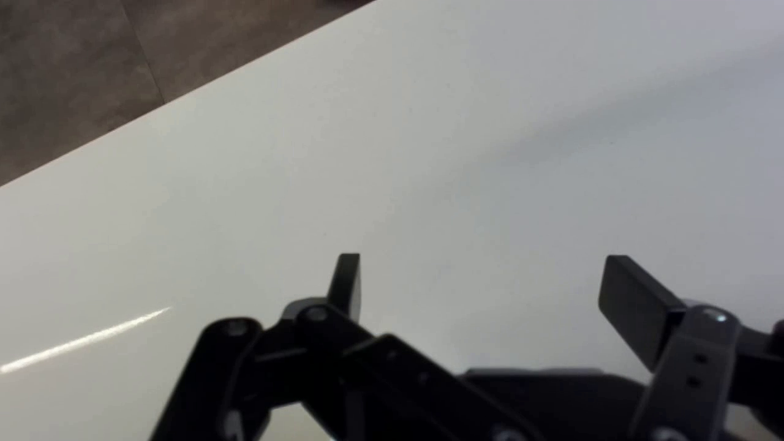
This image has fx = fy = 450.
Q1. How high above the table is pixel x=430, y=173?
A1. Roughly 0 cm.

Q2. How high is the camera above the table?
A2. Roughly 26 cm.

